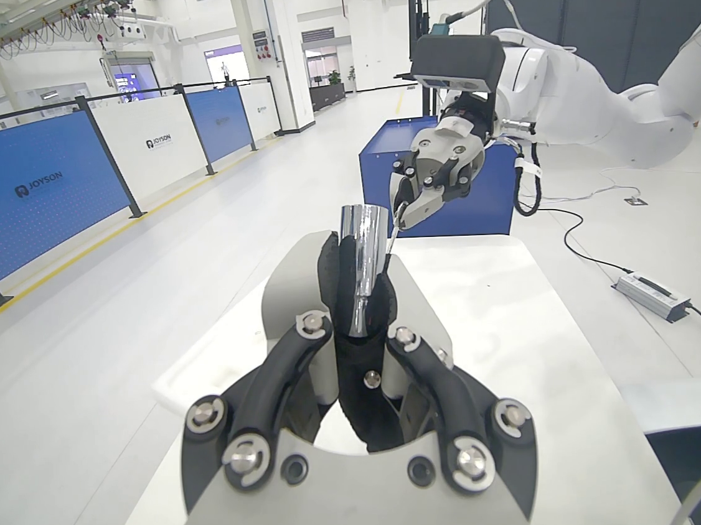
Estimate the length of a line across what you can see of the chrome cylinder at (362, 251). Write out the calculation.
Actual size ≈ 4.9 cm
Endpoints: (358, 337), (365, 204)
Apparent size = sqrt((365 - 358)^2 + (337 - 204)^2) = 133 px
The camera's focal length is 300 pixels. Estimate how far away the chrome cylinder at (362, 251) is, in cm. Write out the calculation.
Depth = focal length * actual size / apparent size = 300 * 4.9 / 133 = 11.1 cm
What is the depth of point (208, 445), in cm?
6.6
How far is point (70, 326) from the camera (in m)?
1.644
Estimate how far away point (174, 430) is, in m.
1.053
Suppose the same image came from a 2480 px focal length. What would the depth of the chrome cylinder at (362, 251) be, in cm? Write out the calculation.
Depth = focal length * actual size / apparent size = 2480 * 4.9 / 133 = 91.4 cm
